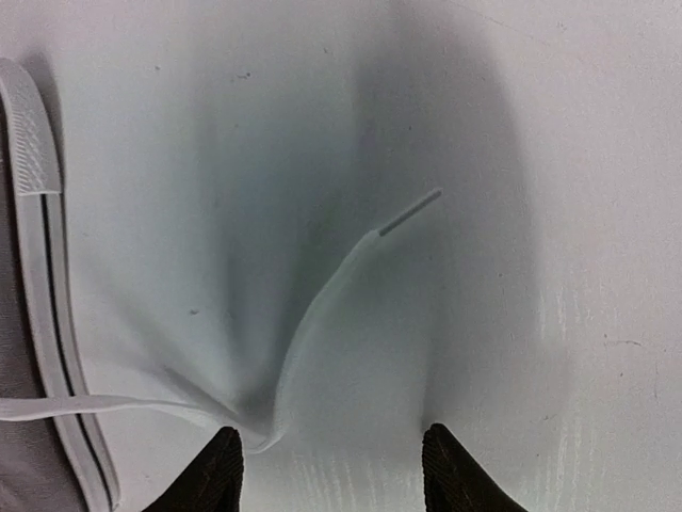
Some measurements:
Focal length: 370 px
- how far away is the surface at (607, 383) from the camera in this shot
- 0.082 meters
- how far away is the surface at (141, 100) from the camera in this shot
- 0.117 meters
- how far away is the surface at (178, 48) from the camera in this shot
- 0.111 meters
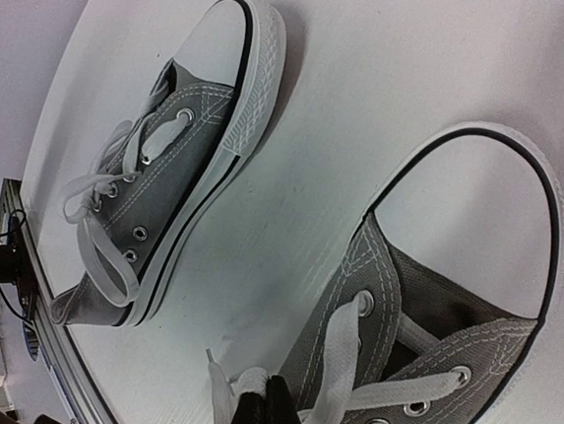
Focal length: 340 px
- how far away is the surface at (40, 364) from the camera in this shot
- 0.387 meters
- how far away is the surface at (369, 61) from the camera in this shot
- 0.163 meters
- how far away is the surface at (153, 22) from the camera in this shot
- 0.289 meters
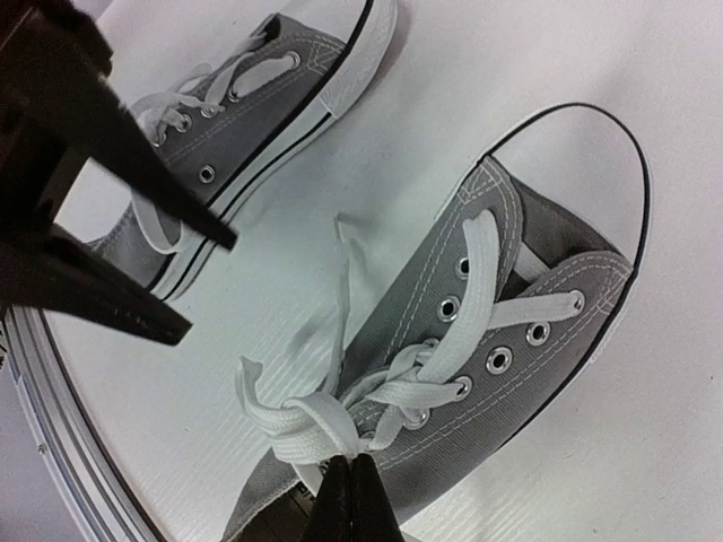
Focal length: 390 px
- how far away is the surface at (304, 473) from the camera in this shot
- 0.107 meters
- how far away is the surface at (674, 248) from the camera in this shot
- 0.140 meters
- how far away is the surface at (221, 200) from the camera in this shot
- 0.206 meters
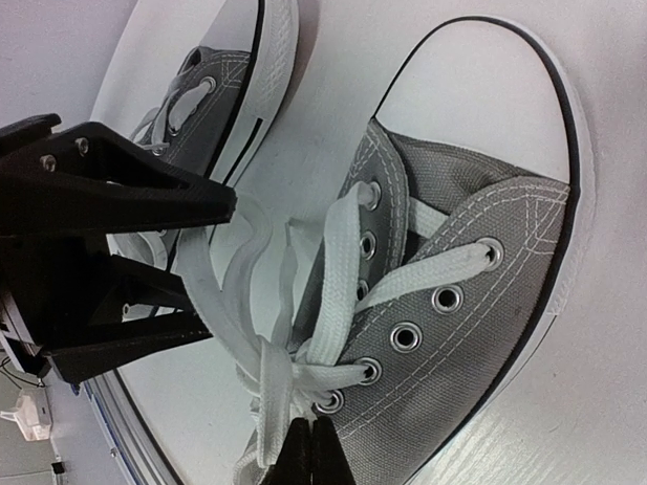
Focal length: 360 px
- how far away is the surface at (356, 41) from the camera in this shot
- 0.179 meters
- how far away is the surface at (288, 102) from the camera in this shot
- 0.206 meters
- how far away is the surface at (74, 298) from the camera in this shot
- 0.130 meters
